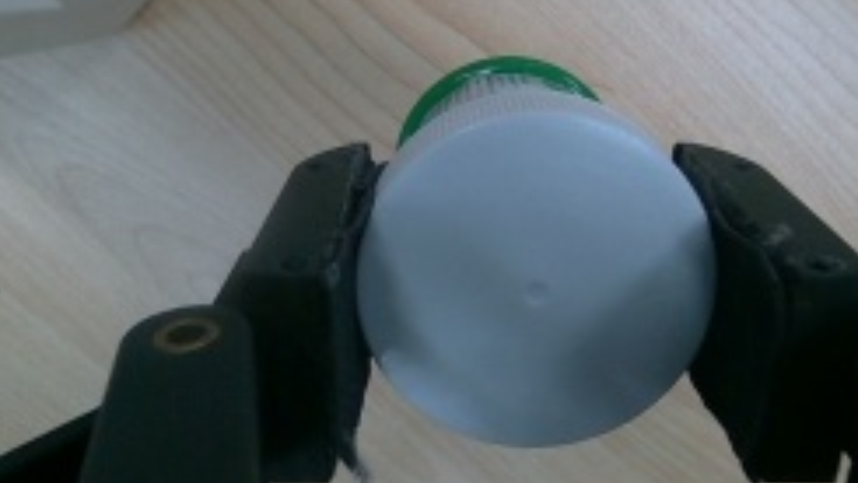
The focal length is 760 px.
How wide should I open the fingers to get around the small bottle?
1.6 inches
